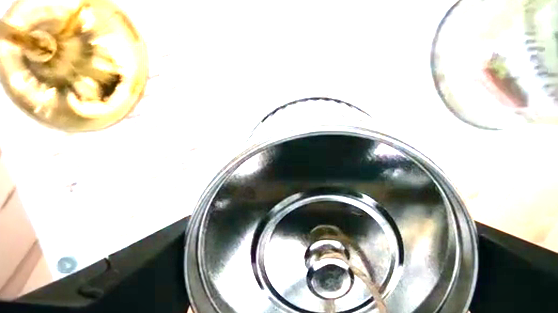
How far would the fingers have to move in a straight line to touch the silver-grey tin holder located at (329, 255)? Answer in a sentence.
From the end effector fingertips to the silver-grey tin holder located at (329, 255) it is 2.9cm.
